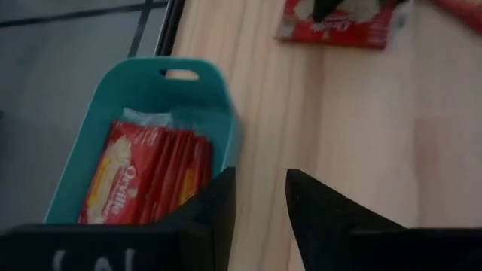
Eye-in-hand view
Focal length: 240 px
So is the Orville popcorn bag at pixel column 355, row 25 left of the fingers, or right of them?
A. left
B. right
B. right
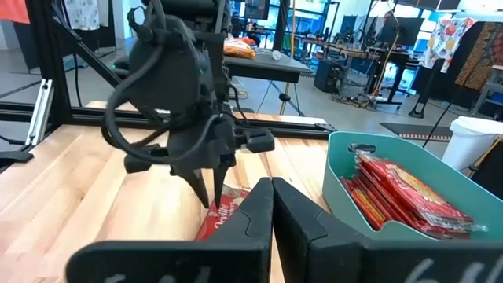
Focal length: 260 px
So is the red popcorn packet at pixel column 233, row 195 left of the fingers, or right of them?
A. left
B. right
A. left
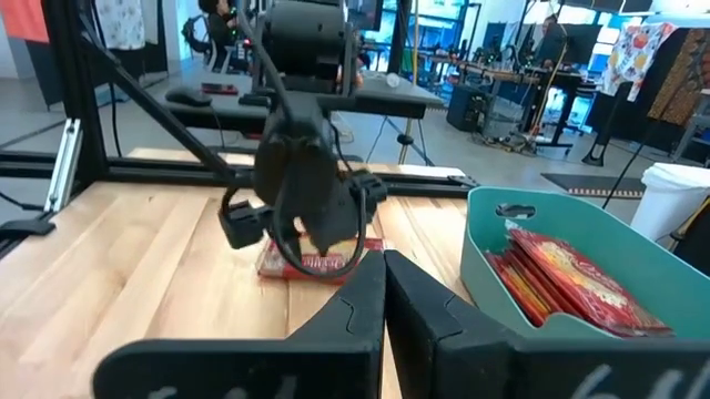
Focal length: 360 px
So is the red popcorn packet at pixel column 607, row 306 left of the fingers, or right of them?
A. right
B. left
A. right
